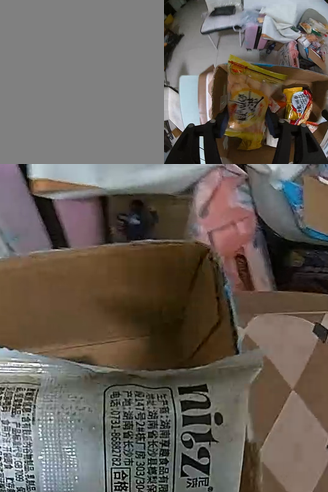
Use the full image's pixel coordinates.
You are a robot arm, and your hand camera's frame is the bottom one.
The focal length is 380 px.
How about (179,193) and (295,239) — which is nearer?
(295,239)

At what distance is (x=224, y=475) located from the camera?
9.3 centimetres

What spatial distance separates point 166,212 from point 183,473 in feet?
2.79

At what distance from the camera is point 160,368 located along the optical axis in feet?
0.74

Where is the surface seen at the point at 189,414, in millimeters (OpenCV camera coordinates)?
(7, 21, 93)

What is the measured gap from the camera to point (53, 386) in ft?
0.31

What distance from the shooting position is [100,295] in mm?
168

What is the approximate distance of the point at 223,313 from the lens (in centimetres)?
13.6

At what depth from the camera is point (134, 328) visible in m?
0.21

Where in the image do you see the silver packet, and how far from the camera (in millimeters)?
(110, 475), 90 millimeters

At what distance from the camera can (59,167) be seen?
22.68 inches

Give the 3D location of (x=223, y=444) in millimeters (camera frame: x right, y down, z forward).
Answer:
(16, 29, 93)

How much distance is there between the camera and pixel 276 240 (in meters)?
0.68

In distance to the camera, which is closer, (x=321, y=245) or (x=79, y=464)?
(x=79, y=464)

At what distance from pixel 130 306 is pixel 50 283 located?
0.05 meters

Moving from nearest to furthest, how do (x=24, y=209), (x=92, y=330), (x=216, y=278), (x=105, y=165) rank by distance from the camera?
(x=216, y=278) < (x=92, y=330) < (x=105, y=165) < (x=24, y=209)

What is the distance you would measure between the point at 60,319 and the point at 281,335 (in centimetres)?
14.7

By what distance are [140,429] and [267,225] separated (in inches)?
25.14
